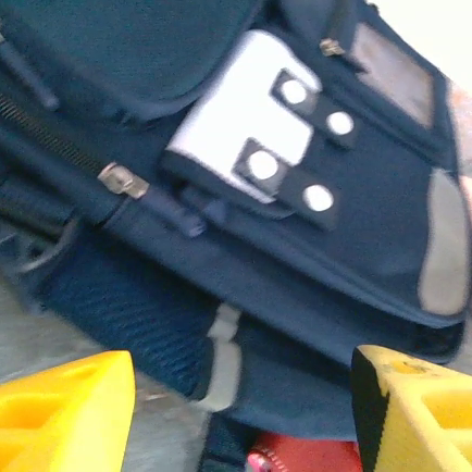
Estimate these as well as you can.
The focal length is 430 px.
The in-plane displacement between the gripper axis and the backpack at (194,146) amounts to 2.2 cm left and 1.5 cm up.
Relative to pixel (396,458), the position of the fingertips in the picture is higher.
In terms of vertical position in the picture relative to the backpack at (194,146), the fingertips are further down.
